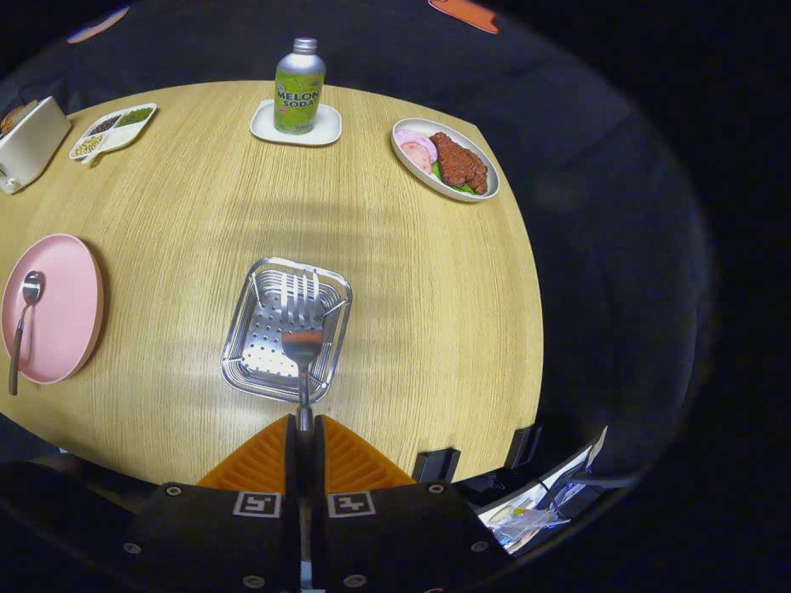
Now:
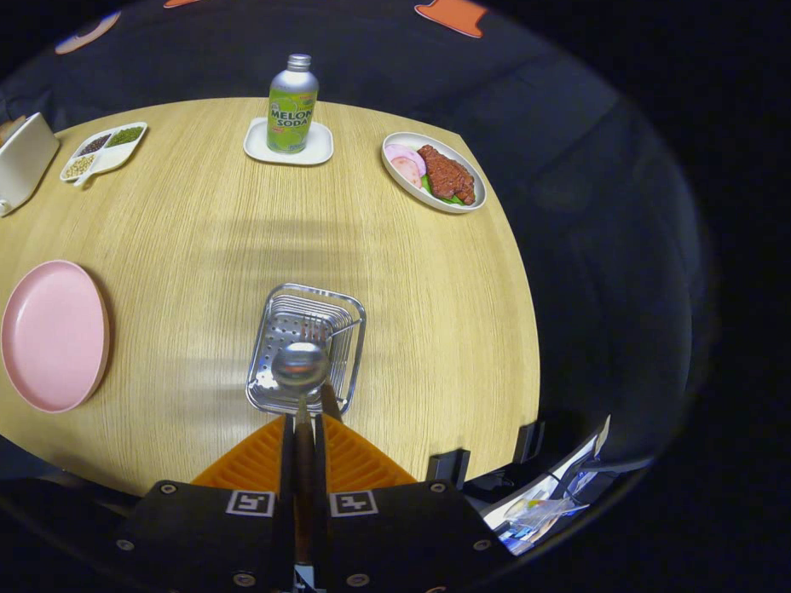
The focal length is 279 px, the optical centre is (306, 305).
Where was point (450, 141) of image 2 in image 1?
[465, 131]
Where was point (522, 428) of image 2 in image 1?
[518, 431]
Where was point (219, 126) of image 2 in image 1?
[227, 107]
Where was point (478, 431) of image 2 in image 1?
[471, 431]
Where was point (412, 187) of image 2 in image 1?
[421, 173]
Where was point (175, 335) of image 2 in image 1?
[166, 310]
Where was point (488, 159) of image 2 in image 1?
[504, 151]
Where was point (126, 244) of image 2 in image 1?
[127, 219]
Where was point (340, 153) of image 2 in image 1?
[348, 136]
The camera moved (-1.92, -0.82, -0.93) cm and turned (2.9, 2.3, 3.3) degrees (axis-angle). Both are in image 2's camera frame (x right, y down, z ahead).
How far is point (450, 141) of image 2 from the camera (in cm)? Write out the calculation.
Match in image 1: (465, 131)
Lens distortion: too large to triangulate
Estimated depth ≈ 43.0 cm
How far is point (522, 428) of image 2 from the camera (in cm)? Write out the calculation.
Match in image 1: (518, 431)
Lens distortion: too large to triangulate
Estimated depth ≈ 29.1 cm
